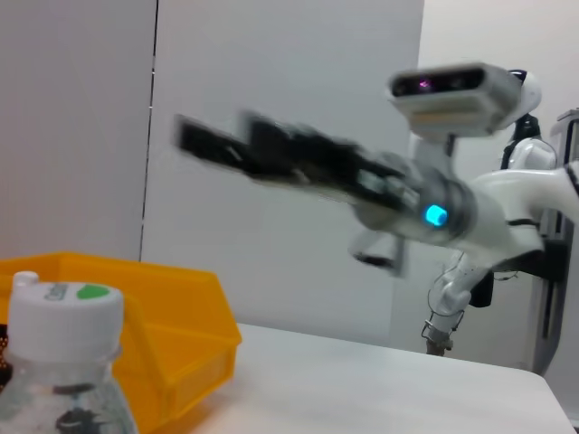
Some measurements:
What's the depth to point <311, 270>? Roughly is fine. That's 82 cm.
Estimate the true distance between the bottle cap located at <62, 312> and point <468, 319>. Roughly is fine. About 257 cm.
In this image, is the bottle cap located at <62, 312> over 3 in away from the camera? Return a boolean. true
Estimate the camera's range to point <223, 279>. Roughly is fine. I'd estimate 85 cm.
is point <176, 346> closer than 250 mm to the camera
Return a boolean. false
